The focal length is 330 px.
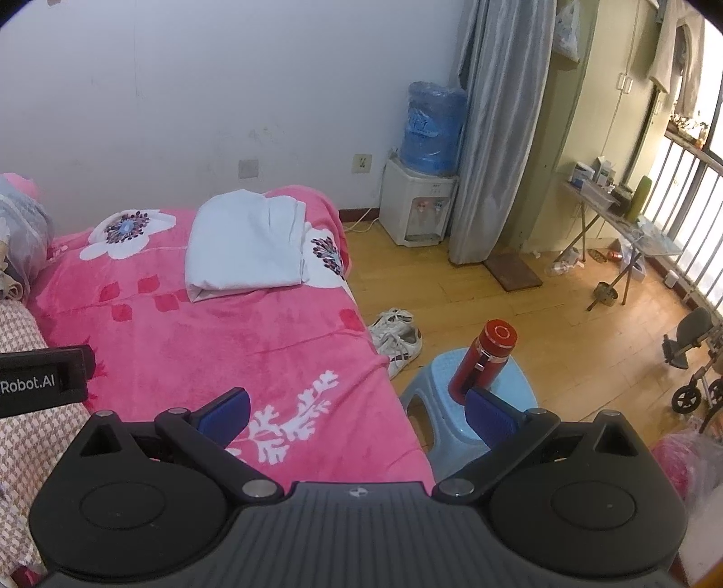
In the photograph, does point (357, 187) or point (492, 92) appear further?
point (357, 187)

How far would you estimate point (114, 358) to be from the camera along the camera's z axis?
1.506 ft

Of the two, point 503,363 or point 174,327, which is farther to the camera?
point 503,363

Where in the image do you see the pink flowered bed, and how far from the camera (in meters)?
[204, 326], 0.530 meters

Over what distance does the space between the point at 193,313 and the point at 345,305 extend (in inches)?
10.87

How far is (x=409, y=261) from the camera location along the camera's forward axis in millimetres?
1497

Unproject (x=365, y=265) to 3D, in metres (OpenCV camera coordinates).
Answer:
(0.028, -0.197, 1.436)

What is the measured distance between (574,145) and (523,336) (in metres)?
0.85

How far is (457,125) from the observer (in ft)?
3.94

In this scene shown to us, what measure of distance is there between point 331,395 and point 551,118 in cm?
140.0

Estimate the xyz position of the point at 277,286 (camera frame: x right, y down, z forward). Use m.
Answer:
(-0.148, -0.044, 0.598)

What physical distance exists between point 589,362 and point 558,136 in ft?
3.07

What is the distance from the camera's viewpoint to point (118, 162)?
1.08 m

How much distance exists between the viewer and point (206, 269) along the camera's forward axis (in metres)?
0.58

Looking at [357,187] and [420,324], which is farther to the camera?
[357,187]

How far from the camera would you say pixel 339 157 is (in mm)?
1419

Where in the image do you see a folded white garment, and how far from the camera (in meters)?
(246,244), 0.633 meters

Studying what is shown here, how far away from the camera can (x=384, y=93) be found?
123.8 centimetres

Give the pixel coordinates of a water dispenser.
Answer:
[420, 199]

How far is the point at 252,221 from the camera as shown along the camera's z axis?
0.68 metres

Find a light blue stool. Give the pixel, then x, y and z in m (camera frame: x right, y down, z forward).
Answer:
(447, 426), at (0.201, 0.261, 0.720)

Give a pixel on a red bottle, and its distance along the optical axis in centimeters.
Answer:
[486,358], 64.0 centimeters
